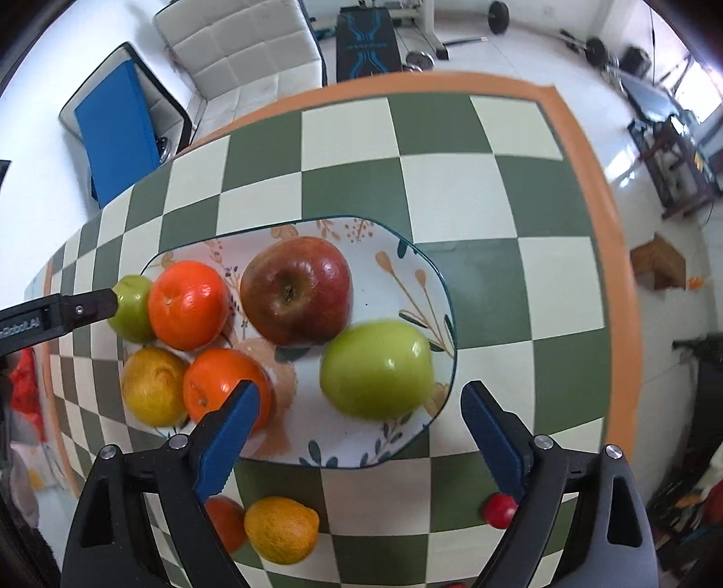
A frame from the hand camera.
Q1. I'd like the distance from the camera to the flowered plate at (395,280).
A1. Roughly 0.171 meters

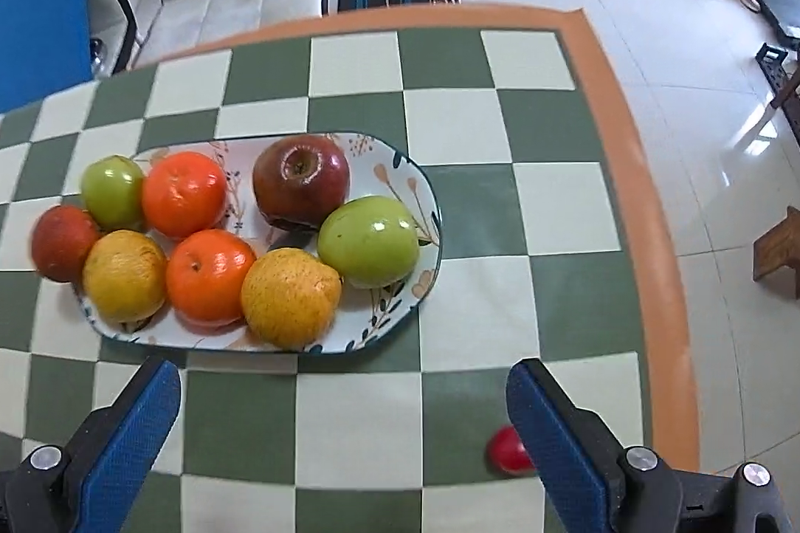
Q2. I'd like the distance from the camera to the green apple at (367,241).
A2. Roughly 0.253 meters

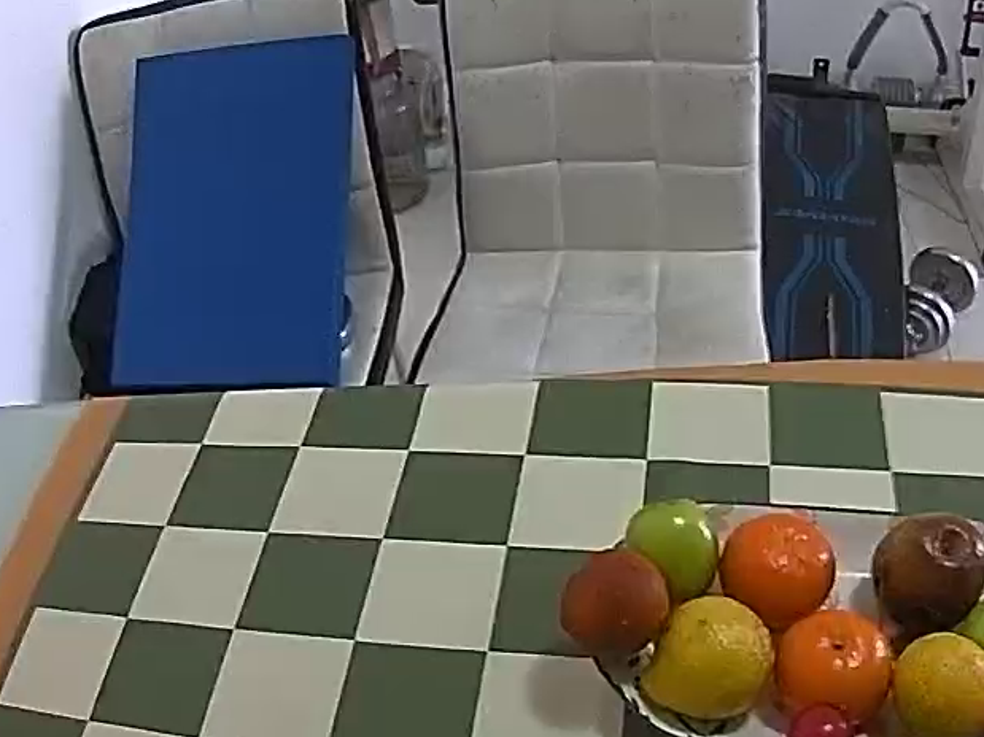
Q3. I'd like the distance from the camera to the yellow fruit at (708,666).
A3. Roughly 0.464 meters

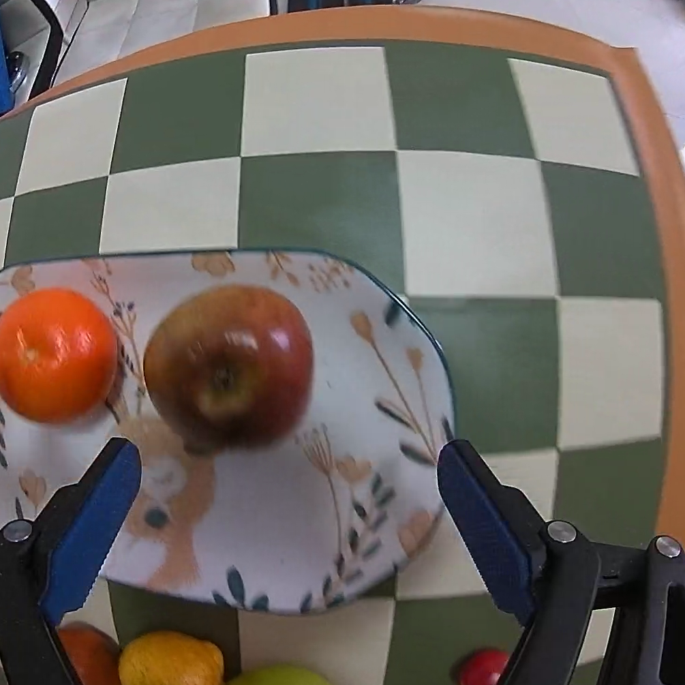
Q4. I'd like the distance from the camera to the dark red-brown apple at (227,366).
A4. Roughly 0.131 meters

